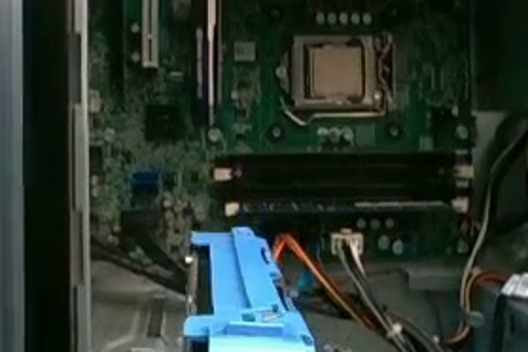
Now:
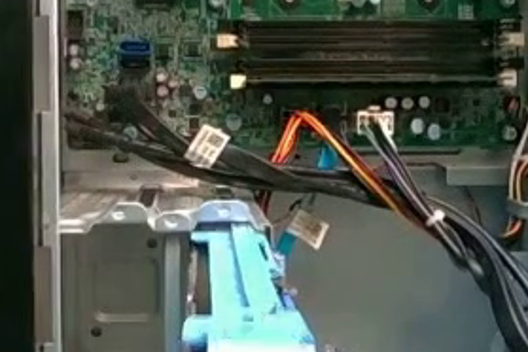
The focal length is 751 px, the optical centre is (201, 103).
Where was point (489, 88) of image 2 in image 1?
[444, 209]
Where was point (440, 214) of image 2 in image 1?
[397, 327]
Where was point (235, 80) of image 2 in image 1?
[230, 208]
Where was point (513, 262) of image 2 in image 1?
out of view
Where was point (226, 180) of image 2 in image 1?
hidden
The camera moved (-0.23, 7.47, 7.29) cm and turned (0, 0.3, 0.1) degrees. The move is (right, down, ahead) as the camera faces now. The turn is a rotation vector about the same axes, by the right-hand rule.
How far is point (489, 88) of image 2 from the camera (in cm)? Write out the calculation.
Same point in image 1: (444, 209)
Lens distortion: small
Without the rotation = (444, 209) rotated by (0, -0.3, -0.1) degrees = (440, 208)
Shift in y = 208 - 88 = 120 px
Pixels from centre = 208 - 103 = 105 px
Depth = (focal length * move down - pixels from centre * move ahead) / shift = (751 * 7.47 - 105 * 7.29) / 120 = (5609.97 - 765.45) / 120 = 4844.52 / 120 = 40.4 cm
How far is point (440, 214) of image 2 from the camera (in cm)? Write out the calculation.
Same point in image 1: (397, 327)
Lens distortion: small
Without the rotation = (397, 327) rotated by (0, -0.3, -0.1) degrees = (393, 326)
Shift in y = 326 - 214 = 112 px
Pixels from centre = 326 - 103 = 223 px
Depth = (focal length * move down - pixels from centre * move ahead) / shift = (751 * 7.47 - 223 * 7.29) / 112 = (5609.97 - 1625.67) / 112 = 3984.3 / 112 = 35.6 cm
